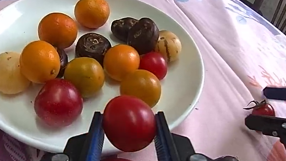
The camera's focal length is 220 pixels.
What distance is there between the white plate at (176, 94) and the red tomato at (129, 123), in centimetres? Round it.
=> Roughly 12 cm
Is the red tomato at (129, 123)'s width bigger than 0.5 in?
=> Yes
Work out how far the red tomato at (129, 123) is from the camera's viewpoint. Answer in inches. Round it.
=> Roughly 4 in
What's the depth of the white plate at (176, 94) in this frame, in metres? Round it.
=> Roughly 0.22 m
